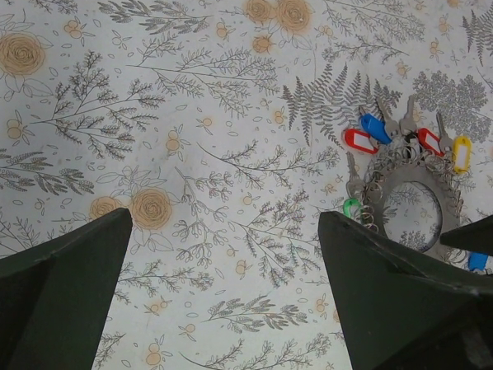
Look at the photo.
To push the blue key at (371, 124) off the farther of the photo's left and right edges, which side of it do I poke, left or right?
=> Right.
Where should a highlight box go to cover the red tag at (356, 138), left or right?
=> Right.
